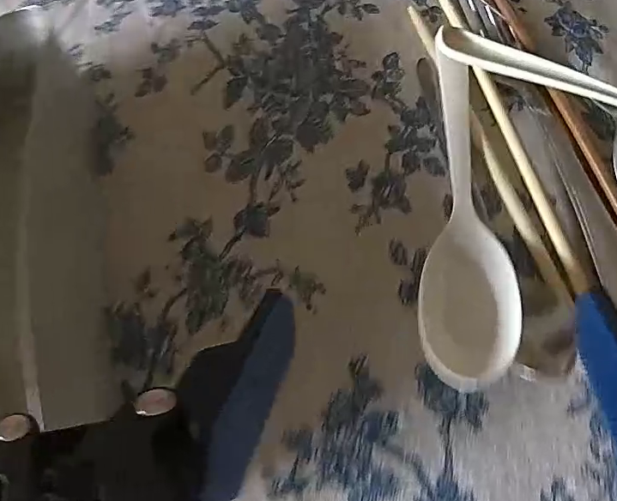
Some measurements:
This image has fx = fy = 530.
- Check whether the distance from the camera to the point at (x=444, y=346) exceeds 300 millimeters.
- nope
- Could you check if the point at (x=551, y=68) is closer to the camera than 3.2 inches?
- nope
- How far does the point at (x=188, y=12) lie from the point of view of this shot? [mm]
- 251 millimeters
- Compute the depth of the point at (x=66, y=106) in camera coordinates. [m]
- 0.20 meters
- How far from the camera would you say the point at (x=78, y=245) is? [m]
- 0.18 meters
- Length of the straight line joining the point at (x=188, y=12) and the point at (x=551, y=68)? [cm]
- 18 centimeters
